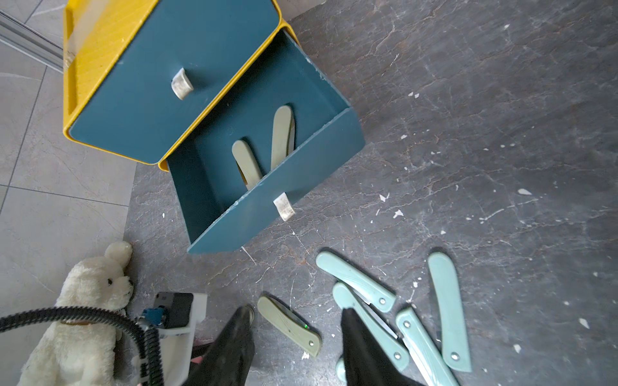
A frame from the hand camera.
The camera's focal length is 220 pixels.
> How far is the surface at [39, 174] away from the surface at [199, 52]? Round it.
56 centimeters
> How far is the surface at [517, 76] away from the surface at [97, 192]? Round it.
81 centimeters
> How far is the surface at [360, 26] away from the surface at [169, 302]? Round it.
42 centimeters
